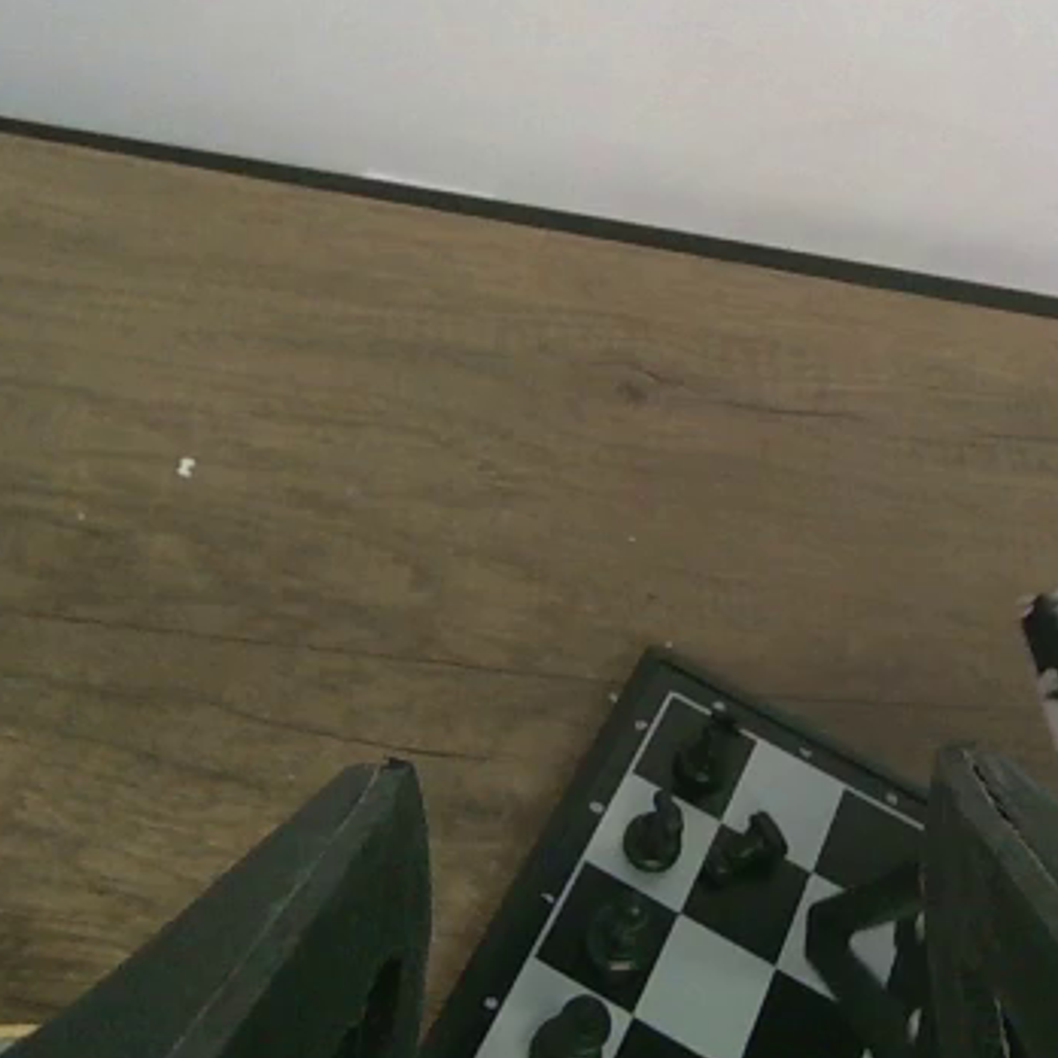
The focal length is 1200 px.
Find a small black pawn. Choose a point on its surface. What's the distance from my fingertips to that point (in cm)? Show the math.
Where the fingertips would meet: at (679, 830), depth ≈ 9.5 cm
Small black pawn: at (752, 855), depth ≈ 36.4 cm
Ahead = object depth − fingertip depth = 36.4 − 9.5 = 26.9 cm
Right of the fingertips ≈ 2.4 cm
Down from the fingertips ≈ 10.6 cm
Total distance = √(ahead² + right² + down²) = √(26.9² + 2.4² + 10.6²) = 29.0 cm
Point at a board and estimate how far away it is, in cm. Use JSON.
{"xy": [731, 1016], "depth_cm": 33.3}
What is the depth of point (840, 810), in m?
0.382
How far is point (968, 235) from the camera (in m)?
0.608
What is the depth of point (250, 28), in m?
0.523
